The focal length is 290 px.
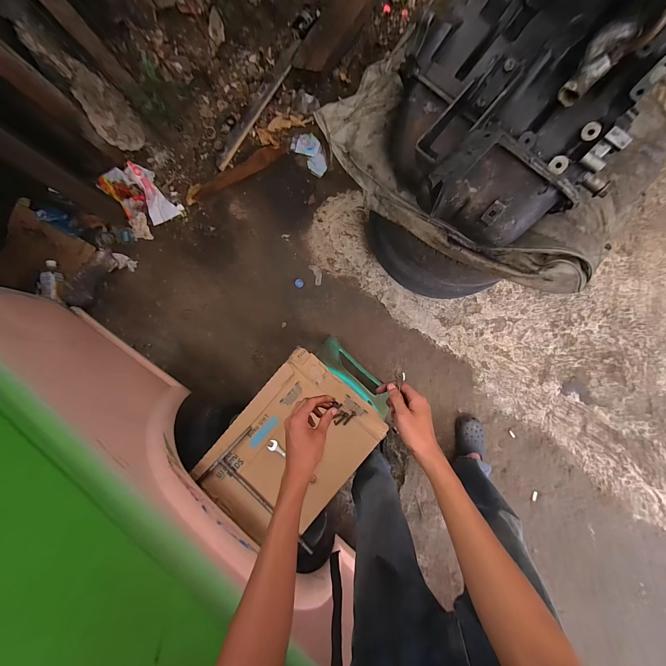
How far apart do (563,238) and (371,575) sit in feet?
2.399

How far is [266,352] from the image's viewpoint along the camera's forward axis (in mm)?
1163

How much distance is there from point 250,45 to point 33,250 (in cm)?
114.2

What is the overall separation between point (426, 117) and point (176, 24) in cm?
103.3

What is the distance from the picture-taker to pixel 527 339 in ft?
3.729

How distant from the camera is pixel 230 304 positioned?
118.8 centimetres

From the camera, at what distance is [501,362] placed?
3.721 ft

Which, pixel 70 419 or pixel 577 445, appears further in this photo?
pixel 577 445

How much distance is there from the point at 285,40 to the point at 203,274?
92.4 centimetres

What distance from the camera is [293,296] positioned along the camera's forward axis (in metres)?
1.161

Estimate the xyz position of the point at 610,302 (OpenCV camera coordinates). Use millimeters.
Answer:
(1073, -118, 1117)

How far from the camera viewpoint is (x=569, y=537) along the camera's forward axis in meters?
1.058

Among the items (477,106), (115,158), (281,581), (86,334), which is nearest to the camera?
(281,581)

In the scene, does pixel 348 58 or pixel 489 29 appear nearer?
pixel 489 29

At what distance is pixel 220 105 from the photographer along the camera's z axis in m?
1.092

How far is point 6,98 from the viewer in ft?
2.774

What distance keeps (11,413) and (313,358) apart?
522 millimetres

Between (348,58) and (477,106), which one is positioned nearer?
(477,106)

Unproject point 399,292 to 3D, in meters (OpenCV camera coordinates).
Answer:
(0.264, -0.162, 1.154)

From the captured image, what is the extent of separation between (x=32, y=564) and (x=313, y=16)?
163.5cm

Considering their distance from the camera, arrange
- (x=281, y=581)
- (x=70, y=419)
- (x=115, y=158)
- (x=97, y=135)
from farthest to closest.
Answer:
1. (x=115, y=158)
2. (x=97, y=135)
3. (x=70, y=419)
4. (x=281, y=581)

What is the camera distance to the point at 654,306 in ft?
3.646

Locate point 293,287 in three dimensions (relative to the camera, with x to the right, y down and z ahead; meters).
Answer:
(-0.159, -0.182, 1.159)
